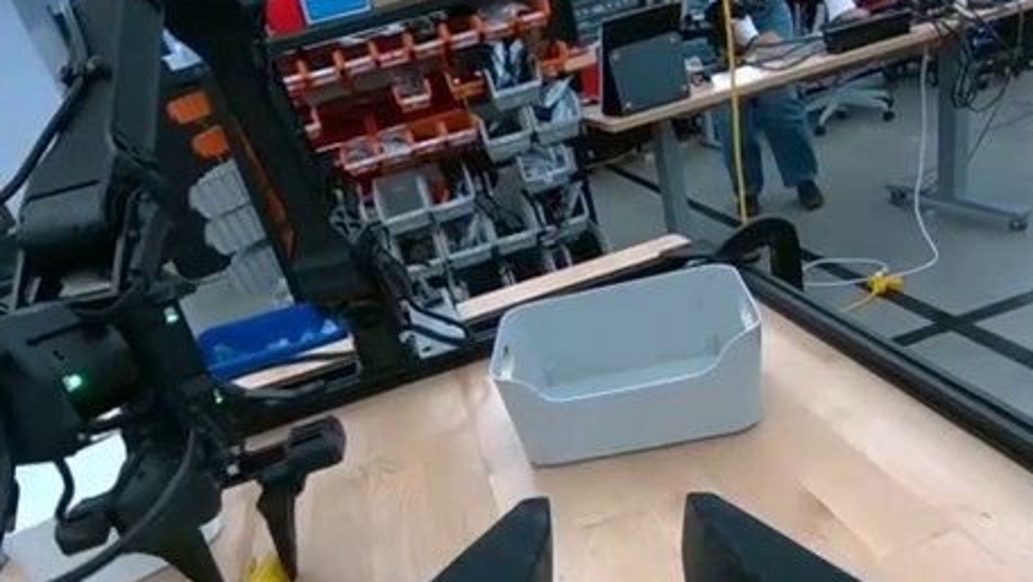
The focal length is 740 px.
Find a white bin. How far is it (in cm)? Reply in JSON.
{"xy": [628, 358], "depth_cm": 63.9}
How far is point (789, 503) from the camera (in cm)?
45.3
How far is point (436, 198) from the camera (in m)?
2.314
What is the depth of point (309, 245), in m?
0.652
